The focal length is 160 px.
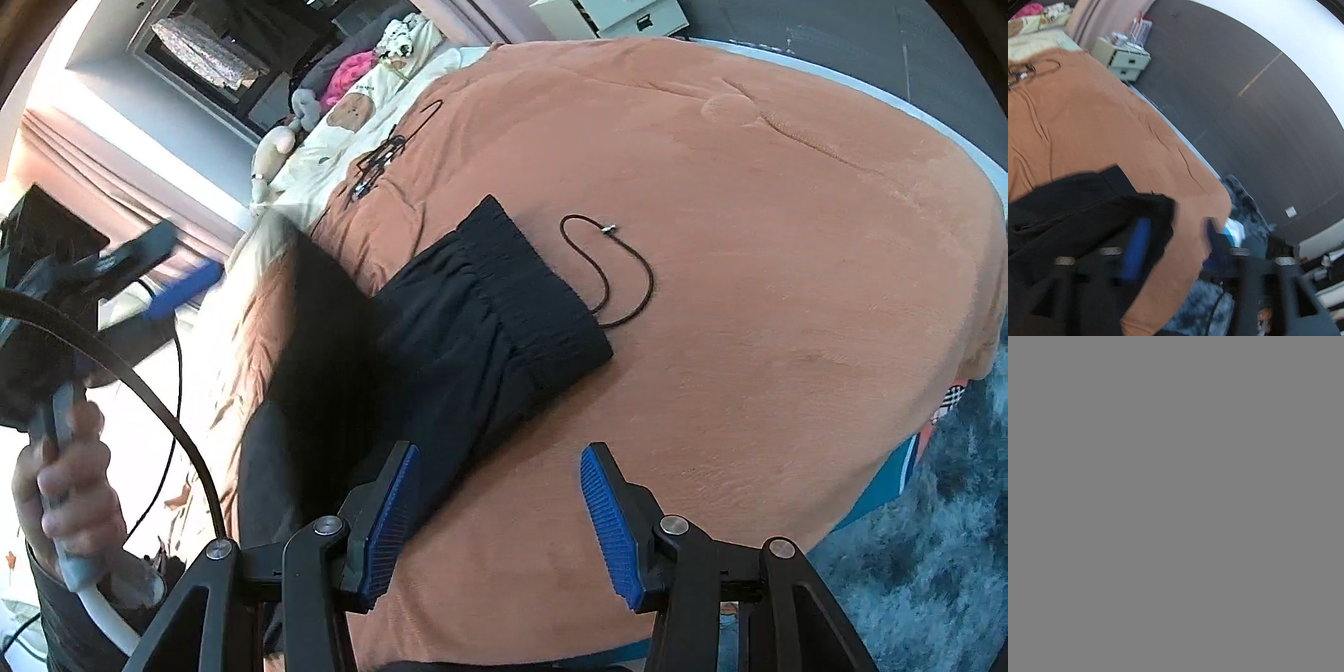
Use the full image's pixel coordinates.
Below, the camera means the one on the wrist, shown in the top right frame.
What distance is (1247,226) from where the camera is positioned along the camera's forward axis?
111.3 cm

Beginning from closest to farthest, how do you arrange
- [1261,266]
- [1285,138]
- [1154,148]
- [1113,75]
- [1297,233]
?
[1261,266], [1154,148], [1113,75], [1285,138], [1297,233]

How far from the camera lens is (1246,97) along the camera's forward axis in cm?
100.3

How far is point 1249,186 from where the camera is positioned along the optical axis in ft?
4.11

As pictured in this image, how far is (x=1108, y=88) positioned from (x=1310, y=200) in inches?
60.00

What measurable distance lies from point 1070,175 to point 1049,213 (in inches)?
3.33

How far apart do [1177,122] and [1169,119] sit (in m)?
0.09

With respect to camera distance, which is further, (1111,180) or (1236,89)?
(1236,89)

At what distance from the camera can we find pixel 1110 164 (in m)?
0.33

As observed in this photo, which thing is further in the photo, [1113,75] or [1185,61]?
[1185,61]

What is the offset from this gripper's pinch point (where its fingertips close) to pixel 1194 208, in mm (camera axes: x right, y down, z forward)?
(52, 59, 275)

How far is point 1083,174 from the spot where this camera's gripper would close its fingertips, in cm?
21.3

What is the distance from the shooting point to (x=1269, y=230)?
1.21 meters

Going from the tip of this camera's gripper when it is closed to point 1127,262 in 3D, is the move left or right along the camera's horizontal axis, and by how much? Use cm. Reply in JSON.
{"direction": "left", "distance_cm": 2.2}

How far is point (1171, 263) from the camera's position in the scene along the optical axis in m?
0.28

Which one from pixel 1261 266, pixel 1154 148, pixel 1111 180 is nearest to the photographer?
pixel 1261 266

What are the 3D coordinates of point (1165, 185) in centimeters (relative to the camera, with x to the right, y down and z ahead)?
(-2.7, 4.2, 38.8)

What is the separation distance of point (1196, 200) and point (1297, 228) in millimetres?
1343

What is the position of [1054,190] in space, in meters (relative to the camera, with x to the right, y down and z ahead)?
(-0.197, 0.032, 0.200)

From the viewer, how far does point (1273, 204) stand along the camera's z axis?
45.99 inches

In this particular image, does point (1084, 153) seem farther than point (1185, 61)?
No

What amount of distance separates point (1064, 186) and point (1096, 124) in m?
0.21

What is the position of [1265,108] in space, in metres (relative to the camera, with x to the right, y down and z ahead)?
(0.637, -0.436, 0.969)

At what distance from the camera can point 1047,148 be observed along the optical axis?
258mm

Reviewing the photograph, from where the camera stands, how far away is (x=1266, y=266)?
2.36 inches

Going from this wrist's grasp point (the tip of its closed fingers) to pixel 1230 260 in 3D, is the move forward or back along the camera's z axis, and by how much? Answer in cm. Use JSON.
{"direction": "back", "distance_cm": 5.9}

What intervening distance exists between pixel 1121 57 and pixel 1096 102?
93.1cm
